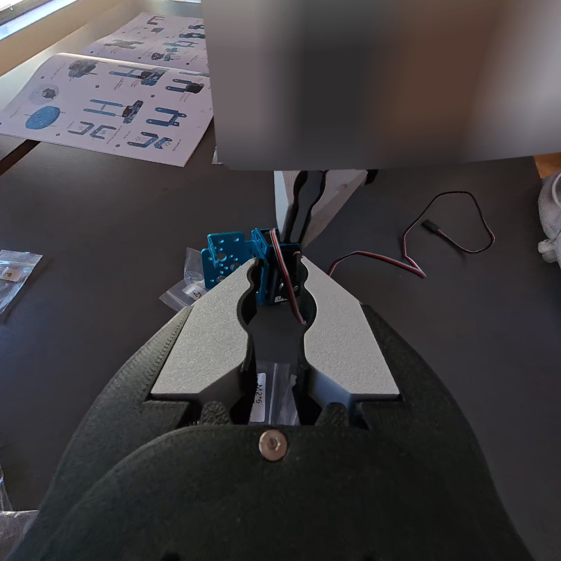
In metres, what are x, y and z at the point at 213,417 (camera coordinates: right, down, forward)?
(-0.016, 0.034, 0.058)

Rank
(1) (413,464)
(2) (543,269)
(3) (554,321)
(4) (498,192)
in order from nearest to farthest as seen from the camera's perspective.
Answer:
(1) (413,464), (3) (554,321), (2) (543,269), (4) (498,192)

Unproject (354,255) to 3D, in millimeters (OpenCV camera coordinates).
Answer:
(67, -23, 215)

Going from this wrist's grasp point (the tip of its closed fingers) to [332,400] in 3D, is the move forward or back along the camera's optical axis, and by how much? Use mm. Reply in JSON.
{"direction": "back", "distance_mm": 85}

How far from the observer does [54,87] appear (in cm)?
33.2

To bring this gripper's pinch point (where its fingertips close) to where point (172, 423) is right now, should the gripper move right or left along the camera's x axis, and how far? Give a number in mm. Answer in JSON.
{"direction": "left", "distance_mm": 26}

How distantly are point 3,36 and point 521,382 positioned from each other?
401.7 centimetres

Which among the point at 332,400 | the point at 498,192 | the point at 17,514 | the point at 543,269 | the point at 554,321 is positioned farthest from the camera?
the point at 498,192

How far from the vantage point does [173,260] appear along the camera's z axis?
0.697ft

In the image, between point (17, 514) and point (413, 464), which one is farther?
point (17, 514)

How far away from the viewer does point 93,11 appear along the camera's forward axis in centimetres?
270.7

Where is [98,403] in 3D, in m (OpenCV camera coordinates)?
(-0.048, 0.032, 0.062)

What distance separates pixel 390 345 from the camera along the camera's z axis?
77mm

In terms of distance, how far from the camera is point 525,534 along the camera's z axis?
0.130m

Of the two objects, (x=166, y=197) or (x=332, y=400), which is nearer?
(x=332, y=400)

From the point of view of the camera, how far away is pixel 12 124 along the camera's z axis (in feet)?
1.003

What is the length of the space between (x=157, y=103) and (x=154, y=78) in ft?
0.178

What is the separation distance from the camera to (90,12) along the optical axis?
8.825 ft

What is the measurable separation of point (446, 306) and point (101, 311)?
0.916ft

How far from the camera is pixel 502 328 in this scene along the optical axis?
0.601 feet

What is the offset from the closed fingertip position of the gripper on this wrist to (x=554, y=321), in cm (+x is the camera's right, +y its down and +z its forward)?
(21.7, 4.7, 3.3)

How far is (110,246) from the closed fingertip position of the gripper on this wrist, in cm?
17.2

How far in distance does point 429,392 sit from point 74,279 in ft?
0.855

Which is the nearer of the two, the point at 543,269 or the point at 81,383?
the point at 81,383

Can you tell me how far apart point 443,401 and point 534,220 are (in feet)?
0.934

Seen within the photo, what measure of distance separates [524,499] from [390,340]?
16.0 centimetres

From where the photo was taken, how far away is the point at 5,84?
35.4 centimetres
